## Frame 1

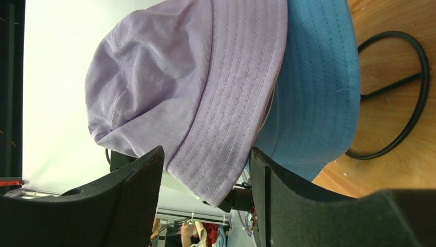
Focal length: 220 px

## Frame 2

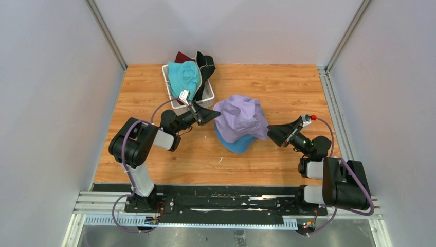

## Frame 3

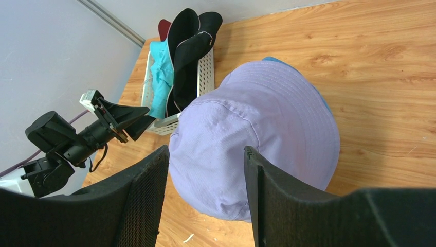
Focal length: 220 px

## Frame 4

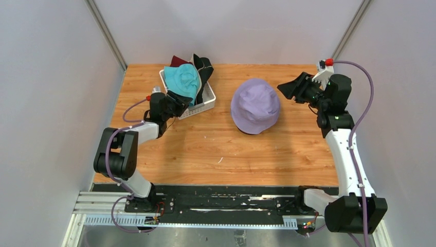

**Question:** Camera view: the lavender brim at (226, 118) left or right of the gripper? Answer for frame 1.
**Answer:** Right

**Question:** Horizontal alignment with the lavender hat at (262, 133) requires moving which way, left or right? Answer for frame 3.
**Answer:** Right

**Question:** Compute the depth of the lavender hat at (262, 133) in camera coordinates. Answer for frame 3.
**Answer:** 221 millimetres

